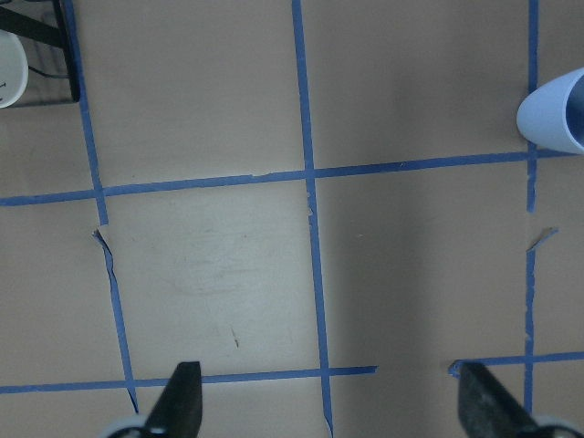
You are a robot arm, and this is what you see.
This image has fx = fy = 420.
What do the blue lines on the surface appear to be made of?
Adhesive tape

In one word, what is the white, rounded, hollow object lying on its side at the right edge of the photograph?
Cup

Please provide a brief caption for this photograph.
A gripper hovers over a pale surface marked with a grid of blue lines, with white objects near the upper corners.

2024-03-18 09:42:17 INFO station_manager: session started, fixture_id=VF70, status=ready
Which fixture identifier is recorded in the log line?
The recorded fixture identifier is VF70.

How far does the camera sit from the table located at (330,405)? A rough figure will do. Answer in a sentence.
The range from the camera to the table located at (330,405) is 52 cm.

